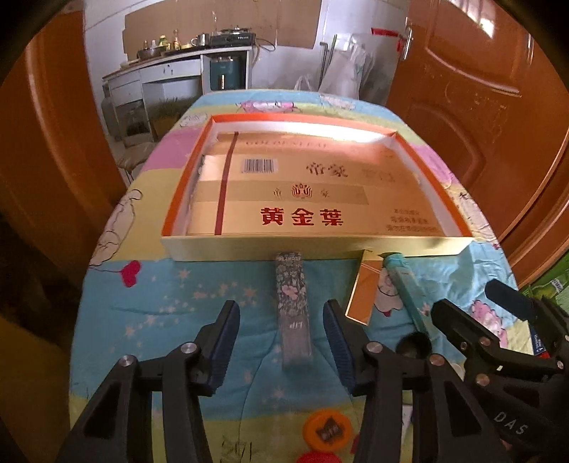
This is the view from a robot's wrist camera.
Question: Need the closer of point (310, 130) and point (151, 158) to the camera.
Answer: point (151, 158)

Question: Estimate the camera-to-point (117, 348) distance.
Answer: 115 mm

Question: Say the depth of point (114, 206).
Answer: 192 mm

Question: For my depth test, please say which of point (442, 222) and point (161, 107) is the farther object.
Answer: point (161, 107)

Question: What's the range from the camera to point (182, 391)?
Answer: 53 mm

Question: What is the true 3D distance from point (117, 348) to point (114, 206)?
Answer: 161 mm

